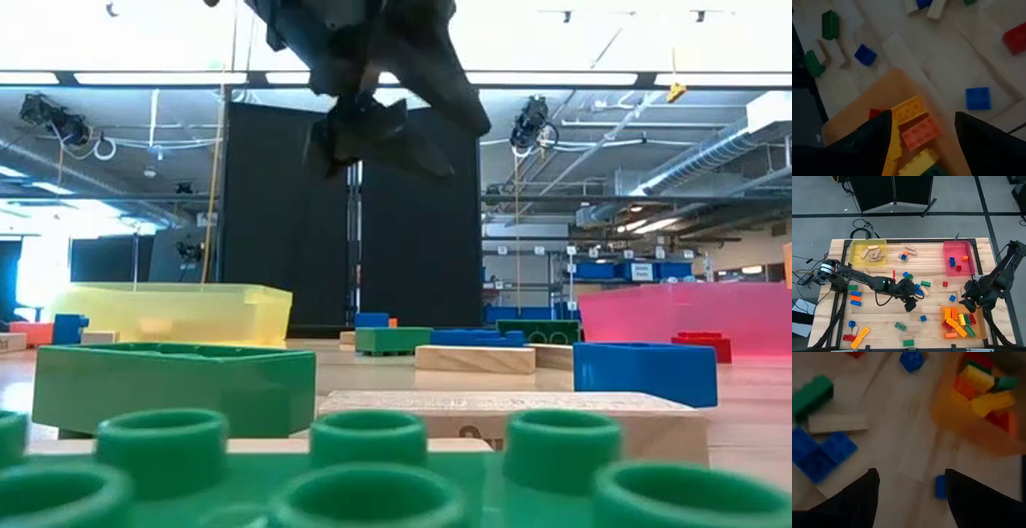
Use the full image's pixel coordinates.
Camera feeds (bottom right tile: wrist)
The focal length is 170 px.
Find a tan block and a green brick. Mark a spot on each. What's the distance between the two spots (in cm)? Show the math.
Tan block: pixel (836, 423), depth ≈ 21.7 cm
Green brick: pixel (806, 396), depth ≈ 19.7 cm
Gap across the image ≈ 4.0 cm
Depth gap = 21.7 − 19.7 = 2.0 cm
Total distance = √(gap across the image² + depth gap²) = √(4.0² + 2.0²) = 4.5 cm
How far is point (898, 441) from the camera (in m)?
0.257
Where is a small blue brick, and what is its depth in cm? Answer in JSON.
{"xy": [940, 486], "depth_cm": 24.5}
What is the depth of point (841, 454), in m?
0.201
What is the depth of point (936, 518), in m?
0.239
